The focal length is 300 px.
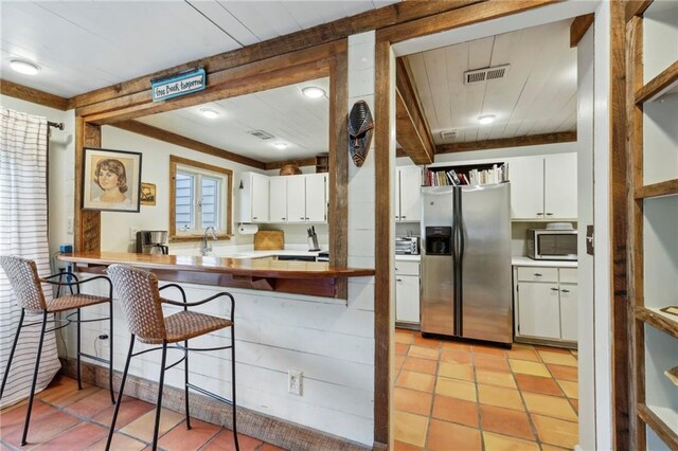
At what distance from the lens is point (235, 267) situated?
1566mm

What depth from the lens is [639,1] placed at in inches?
43.5

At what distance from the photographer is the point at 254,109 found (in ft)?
9.24

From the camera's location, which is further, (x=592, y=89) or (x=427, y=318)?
(x=427, y=318)

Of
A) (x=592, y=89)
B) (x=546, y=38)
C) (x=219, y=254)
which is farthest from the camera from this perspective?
(x=219, y=254)

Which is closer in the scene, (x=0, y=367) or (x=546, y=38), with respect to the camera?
(x=546, y=38)

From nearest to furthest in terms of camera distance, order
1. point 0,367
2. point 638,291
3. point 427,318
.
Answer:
point 638,291, point 0,367, point 427,318

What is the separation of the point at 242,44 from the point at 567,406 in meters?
3.25

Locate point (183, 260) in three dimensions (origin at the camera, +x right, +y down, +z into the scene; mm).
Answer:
(-1000, 229, 1948)

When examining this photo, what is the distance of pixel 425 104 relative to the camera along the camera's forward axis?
111 inches

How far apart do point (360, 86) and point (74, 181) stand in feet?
8.35

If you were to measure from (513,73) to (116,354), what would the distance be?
3704 millimetres

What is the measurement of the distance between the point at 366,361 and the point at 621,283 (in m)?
1.14

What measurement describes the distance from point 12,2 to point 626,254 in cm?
302

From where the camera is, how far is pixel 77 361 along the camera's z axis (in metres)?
2.35

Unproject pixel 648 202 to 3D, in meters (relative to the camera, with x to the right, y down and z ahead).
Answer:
(1.14, -0.08, 1.12)

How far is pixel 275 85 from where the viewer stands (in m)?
1.87

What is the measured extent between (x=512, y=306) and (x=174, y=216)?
12.8ft

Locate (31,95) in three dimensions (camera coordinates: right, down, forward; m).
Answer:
(-2.44, -1.03, 2.40)

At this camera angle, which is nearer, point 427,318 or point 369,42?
point 369,42

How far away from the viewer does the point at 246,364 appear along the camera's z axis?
185cm

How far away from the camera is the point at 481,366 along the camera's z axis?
276cm

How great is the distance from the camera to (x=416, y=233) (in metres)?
4.22
